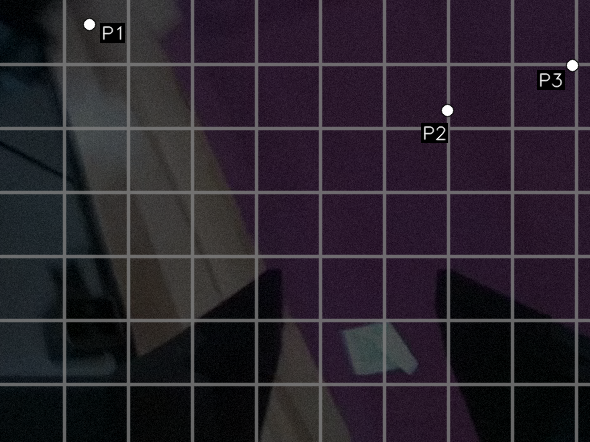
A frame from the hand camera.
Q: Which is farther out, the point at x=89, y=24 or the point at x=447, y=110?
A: point at x=89, y=24
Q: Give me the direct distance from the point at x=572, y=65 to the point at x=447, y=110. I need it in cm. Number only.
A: 6.7
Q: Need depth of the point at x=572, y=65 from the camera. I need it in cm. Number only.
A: 20.6
